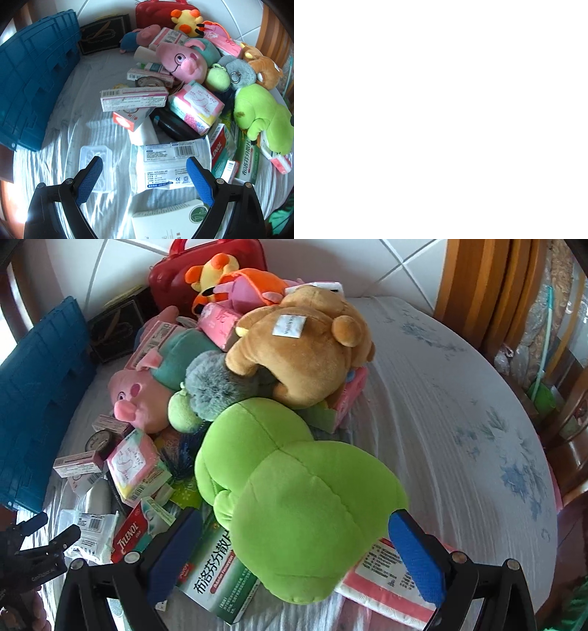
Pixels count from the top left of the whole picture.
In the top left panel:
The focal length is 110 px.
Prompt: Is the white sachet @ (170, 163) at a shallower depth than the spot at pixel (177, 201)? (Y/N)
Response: Y

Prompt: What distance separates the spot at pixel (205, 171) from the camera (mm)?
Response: 80 mm

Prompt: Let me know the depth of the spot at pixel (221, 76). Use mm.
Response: 195 mm

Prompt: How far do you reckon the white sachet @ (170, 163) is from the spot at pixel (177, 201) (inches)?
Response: 3.7 in

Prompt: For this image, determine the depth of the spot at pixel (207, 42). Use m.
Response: 0.196 m

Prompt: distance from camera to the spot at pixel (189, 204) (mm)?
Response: 136 mm

